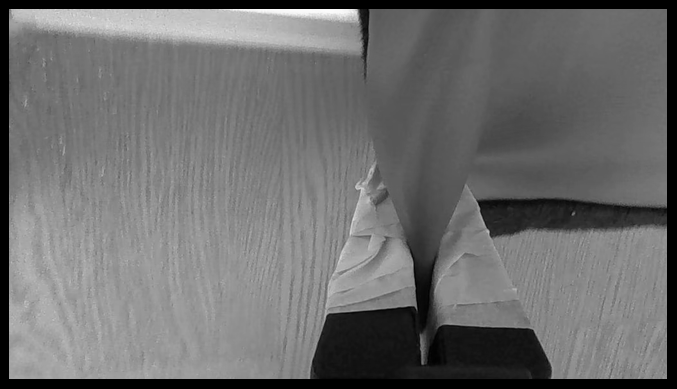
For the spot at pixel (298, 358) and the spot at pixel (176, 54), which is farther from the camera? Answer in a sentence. Between the spot at pixel (298, 358) and the spot at pixel (176, 54), the more distant from the lens is the spot at pixel (298, 358).
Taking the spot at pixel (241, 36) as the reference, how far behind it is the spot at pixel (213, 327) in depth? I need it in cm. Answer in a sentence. The camera's distance to the spot at pixel (213, 327) is greater than its distance to the spot at pixel (241, 36) by 5.3 centimetres.
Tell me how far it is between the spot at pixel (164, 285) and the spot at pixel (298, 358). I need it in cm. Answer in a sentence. The spot at pixel (298, 358) lies at a distance from the spot at pixel (164, 285) of about 12.1 centimetres.
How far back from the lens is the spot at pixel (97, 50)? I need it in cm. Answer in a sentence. The range from the camera to the spot at pixel (97, 50) is 26.7 centimetres.
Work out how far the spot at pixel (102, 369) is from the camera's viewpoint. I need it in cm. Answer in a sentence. From where the picture was taken, the spot at pixel (102, 369) is about 32.2 centimetres away.
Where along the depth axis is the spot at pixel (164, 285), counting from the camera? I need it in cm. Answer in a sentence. The estimated depth of the spot at pixel (164, 285) from the camera is 31.4 centimetres.
